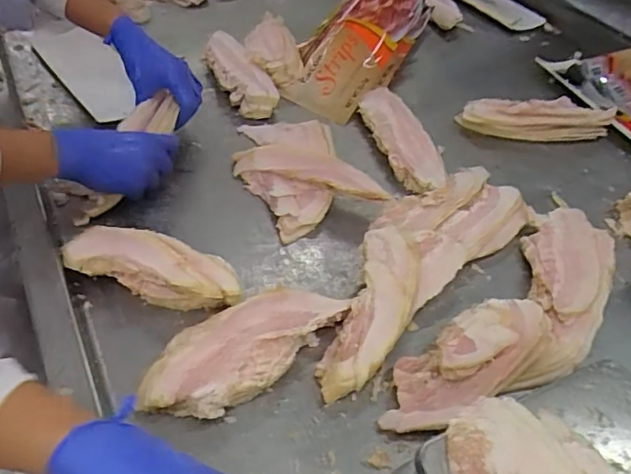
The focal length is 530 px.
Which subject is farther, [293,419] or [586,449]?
[293,419]

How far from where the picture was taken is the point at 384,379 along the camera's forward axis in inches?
19.71

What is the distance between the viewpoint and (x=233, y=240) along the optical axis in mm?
617

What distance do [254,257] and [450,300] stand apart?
0.224m

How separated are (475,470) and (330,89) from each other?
62.6 centimetres

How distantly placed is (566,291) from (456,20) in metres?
0.700

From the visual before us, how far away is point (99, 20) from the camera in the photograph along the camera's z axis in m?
0.626

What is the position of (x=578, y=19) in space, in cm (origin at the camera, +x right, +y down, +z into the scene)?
(54.7, -45.2, 111.9)

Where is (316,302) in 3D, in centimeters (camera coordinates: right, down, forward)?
(0.1, 6.6, 52.6)

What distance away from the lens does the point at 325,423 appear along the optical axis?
46.8 centimetres

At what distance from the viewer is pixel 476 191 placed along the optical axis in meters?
0.690

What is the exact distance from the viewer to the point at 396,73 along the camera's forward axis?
91.8 centimetres

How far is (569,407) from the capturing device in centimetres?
37.7

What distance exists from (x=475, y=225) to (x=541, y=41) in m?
0.627

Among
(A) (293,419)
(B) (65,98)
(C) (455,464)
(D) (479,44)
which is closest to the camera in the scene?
(C) (455,464)

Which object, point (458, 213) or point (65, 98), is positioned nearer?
point (458, 213)

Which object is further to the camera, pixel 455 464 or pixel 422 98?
pixel 422 98

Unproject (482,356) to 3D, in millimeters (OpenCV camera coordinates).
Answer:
(152, 109, 484)

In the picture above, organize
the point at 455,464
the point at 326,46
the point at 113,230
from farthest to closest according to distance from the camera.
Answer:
1. the point at 326,46
2. the point at 113,230
3. the point at 455,464

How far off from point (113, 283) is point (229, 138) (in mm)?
291

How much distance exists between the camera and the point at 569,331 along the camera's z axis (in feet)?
1.792

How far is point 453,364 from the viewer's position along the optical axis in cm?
47.5

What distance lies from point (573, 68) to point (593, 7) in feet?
1.028
